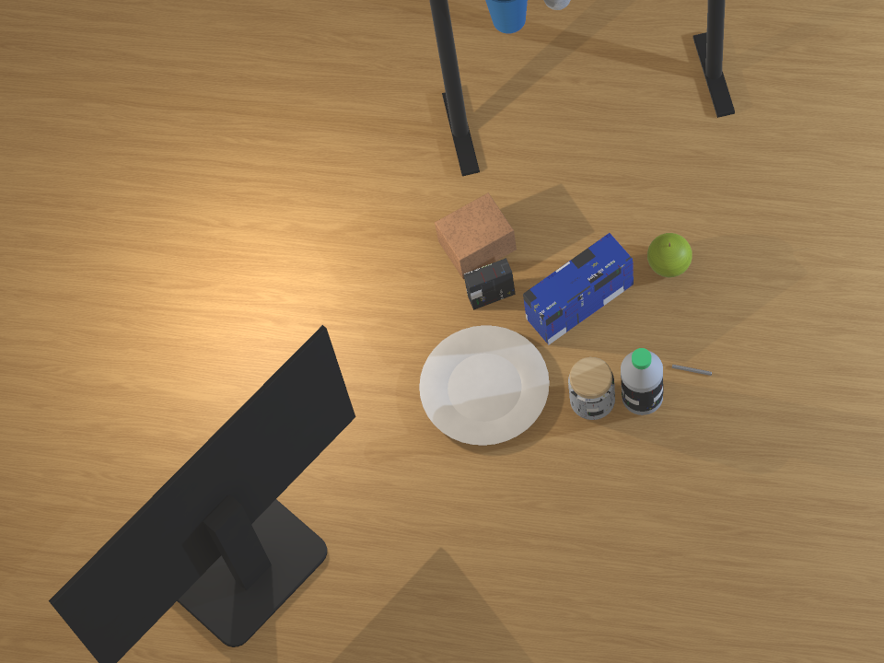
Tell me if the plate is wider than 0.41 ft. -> Yep.
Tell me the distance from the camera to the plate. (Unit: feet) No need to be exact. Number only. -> 12
